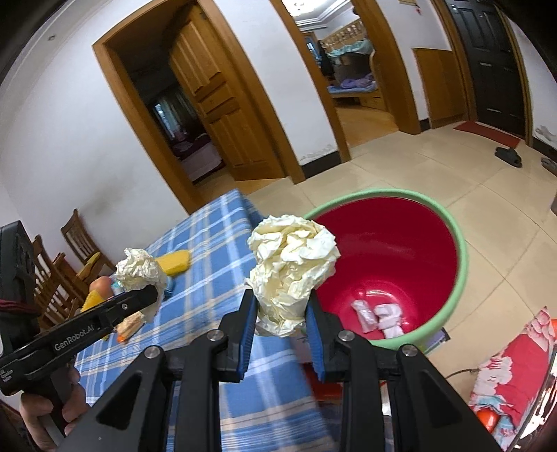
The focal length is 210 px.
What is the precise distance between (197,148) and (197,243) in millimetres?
3496

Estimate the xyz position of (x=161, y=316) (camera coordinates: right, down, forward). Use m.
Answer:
(-0.178, 0.113, 0.275)

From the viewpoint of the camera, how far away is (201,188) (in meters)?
2.92

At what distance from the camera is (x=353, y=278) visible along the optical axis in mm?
438

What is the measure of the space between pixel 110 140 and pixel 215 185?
1.65 m

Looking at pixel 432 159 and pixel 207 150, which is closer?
pixel 432 159

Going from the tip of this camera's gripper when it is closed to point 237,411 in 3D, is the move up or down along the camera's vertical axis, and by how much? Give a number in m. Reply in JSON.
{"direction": "down", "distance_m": 0.110}

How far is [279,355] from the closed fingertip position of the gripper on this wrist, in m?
0.07

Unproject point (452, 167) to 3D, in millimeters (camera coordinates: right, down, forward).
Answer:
(1198, -513, 1050)

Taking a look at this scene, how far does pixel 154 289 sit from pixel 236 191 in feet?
1.20

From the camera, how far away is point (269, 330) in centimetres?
11.8

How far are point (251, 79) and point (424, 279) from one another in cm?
153.5

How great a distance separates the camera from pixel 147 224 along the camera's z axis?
63.39 inches

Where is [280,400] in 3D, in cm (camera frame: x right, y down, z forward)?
(0.1, 12.7, 13.7)

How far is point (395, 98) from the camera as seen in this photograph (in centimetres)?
154.2

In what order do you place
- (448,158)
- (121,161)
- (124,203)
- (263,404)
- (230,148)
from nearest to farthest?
(263,404), (448,158), (121,161), (124,203), (230,148)

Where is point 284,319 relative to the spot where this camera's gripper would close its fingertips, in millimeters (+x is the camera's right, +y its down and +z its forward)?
(2, 8, -12)

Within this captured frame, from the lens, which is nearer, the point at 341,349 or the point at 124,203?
the point at 341,349

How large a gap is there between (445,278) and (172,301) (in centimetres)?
39.1

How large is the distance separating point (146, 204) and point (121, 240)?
19.27 inches

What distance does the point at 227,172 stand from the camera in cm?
290.6

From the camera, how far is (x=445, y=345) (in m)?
0.47

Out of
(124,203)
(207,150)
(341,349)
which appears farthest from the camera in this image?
(207,150)

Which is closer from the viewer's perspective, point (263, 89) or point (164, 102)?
point (263, 89)

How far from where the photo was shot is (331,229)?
1.120 feet

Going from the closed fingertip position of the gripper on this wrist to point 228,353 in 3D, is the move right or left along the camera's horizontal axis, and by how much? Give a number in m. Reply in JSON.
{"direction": "left", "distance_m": 0.020}

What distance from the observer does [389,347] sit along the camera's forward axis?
0.513 feet
